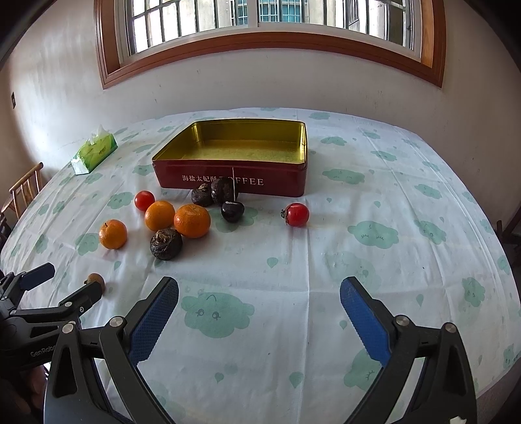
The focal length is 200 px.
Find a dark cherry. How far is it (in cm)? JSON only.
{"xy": [232, 211], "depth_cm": 23.1}
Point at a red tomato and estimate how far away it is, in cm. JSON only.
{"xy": [143, 199], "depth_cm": 24.9}
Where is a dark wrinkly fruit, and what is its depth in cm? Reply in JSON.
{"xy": [167, 242], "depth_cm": 19.5}
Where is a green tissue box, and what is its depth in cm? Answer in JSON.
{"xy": [102, 144], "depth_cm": 40.3}
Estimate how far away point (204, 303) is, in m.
0.172
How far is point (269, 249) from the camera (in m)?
0.212
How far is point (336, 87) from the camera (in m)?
0.570
